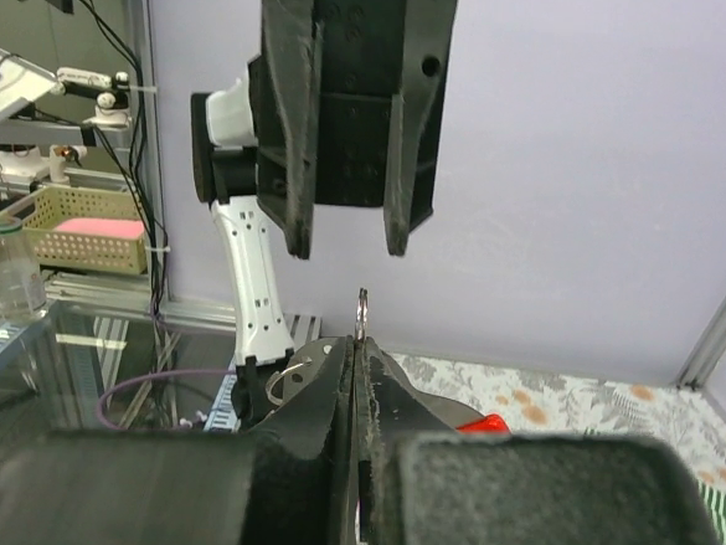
Q: Checking: how far is the surface at column 138, row 246 from my camera right now?
A: Estimated at 91.1cm.
Q: Measure the surface at column 46, row 27 to the surface at column 514, row 97, straight line.
A: Straight line: 224.3cm.
Q: Farther one, the surface at column 93, row 162 or the surface at column 46, row 27?
A: The surface at column 46, row 27 is the farther one.
Q: For the surface at column 263, row 234 and the surface at column 705, row 200, which is farther from the camera?
A: The surface at column 705, row 200 is farther.
Q: What's the distance to the surface at column 222, row 57 from the camera position?
A: Roughly 70.0cm.
